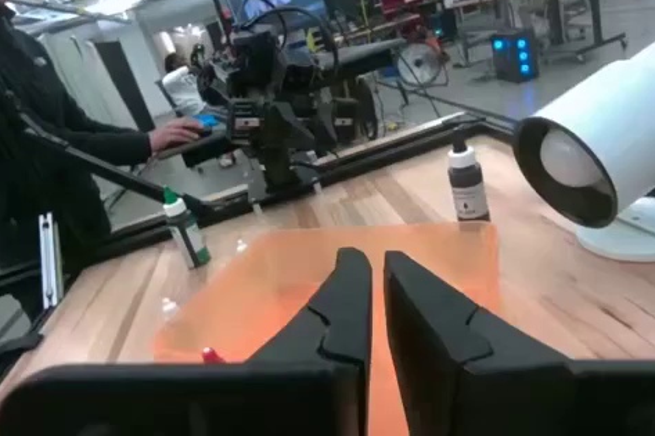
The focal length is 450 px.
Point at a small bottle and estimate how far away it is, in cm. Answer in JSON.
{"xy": [179, 215], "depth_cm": 60.1}
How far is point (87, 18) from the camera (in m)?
4.156
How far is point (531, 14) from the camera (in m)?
4.371
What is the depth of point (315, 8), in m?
1.155
